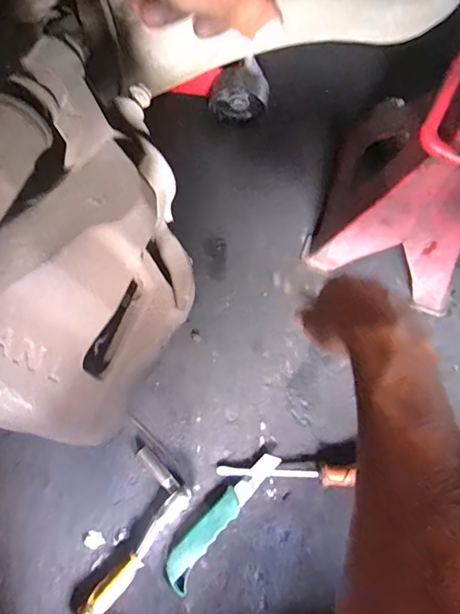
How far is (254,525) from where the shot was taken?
0.57 metres

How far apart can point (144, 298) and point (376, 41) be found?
1.084 ft

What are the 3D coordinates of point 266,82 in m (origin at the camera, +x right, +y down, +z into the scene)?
(0.054, -0.336, 0.655)

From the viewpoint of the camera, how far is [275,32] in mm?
374

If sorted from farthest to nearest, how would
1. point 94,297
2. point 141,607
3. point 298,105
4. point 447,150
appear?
point 298,105 → point 141,607 → point 447,150 → point 94,297

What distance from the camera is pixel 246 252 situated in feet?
2.18

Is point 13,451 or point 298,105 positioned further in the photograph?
point 298,105

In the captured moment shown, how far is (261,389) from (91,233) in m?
0.48

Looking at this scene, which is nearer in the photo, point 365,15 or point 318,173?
point 365,15

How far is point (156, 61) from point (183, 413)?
16.56 inches

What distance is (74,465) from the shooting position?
57.0 centimetres

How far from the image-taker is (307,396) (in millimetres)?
614

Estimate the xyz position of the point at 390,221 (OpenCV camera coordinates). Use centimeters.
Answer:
(19.3, -10.6, 56.3)

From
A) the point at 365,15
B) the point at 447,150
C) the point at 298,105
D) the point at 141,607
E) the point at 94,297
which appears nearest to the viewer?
the point at 94,297

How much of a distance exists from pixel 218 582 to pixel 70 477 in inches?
8.41

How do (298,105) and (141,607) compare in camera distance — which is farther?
(298,105)

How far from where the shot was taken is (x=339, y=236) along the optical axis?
60.7cm

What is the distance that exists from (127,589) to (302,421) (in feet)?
0.93

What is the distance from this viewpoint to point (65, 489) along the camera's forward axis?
56.5 cm

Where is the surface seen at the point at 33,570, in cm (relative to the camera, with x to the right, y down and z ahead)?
(-23.4, 31.1, 54.0)

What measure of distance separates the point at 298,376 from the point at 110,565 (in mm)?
322

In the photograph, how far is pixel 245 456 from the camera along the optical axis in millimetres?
587

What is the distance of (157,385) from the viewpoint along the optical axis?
60.5 centimetres
